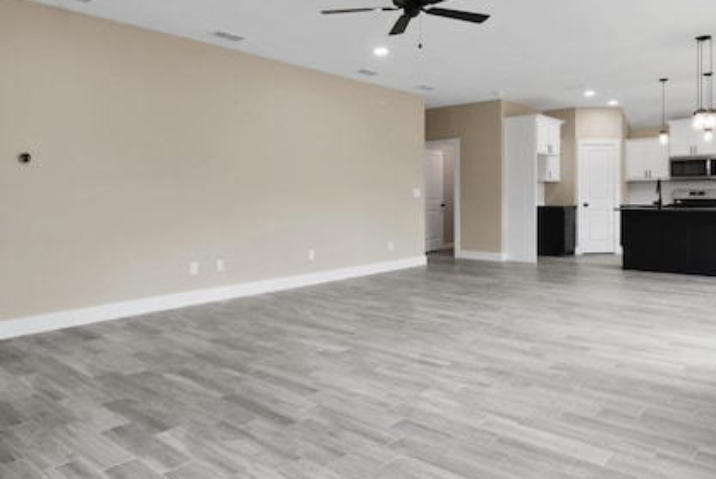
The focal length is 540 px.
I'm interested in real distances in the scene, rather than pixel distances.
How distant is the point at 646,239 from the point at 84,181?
729cm

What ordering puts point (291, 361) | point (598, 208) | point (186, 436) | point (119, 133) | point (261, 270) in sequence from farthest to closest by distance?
point (598, 208) → point (261, 270) → point (119, 133) → point (291, 361) → point (186, 436)

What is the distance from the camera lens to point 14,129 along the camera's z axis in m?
4.58

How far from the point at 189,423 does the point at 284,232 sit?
3954 millimetres

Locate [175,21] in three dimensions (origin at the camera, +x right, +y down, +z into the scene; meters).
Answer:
(-1.73, -2.09, 5.07)

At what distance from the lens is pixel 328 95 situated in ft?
23.6

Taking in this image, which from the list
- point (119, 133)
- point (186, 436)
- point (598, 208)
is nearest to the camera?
point (186, 436)

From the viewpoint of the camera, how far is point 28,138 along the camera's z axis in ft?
15.3

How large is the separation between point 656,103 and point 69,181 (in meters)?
9.22

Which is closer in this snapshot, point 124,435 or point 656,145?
point 124,435

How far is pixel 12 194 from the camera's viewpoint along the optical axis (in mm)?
4606

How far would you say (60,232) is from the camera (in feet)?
16.0

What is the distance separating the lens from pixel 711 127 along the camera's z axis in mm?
6167

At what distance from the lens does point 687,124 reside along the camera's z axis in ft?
32.0

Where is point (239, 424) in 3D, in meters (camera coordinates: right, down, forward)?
(-0.60, 0.93, 2.87)

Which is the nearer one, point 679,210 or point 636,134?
point 679,210

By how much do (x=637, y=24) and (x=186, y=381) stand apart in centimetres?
500

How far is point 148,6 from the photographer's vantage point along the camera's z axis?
4660mm

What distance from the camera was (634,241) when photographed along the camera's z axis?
7.86 metres

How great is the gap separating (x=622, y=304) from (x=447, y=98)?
4.78 meters

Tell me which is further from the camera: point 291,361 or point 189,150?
point 189,150

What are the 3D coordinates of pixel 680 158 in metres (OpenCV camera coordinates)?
(6.27, -1.57, 10.02)

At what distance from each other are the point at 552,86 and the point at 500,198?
2.06 m
